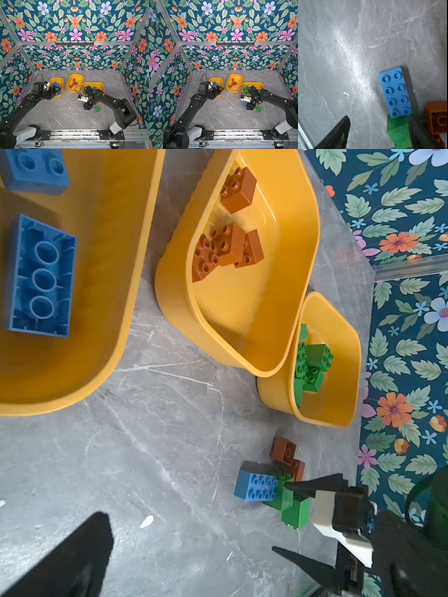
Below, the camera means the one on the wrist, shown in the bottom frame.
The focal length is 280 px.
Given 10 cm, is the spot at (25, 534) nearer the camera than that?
nope

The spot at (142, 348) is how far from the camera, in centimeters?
26.3 cm or so.

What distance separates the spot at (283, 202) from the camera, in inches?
I'd estimate 14.4 in.

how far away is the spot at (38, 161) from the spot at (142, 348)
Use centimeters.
About 13.6 cm.

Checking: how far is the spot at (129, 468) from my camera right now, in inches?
It's roughly 10.3 in from the lens.

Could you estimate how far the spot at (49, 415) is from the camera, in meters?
Its depth is about 0.215 m.

